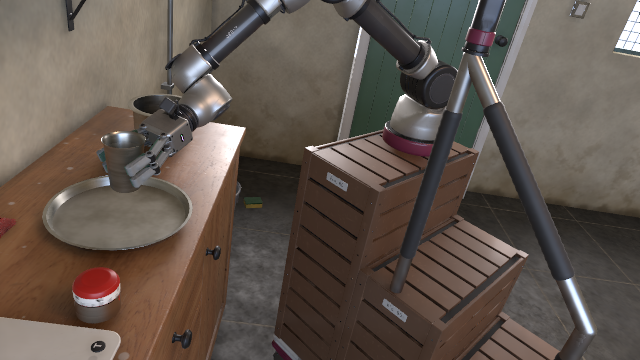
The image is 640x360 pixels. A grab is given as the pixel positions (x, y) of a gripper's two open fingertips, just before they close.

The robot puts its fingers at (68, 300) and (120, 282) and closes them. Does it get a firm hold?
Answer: Yes

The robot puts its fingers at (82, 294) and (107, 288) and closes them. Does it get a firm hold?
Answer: No

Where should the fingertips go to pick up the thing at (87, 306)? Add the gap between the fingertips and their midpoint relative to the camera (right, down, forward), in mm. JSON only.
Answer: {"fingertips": [[64, 301], [127, 289]], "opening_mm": 83, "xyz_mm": [-328, 170, 650]}

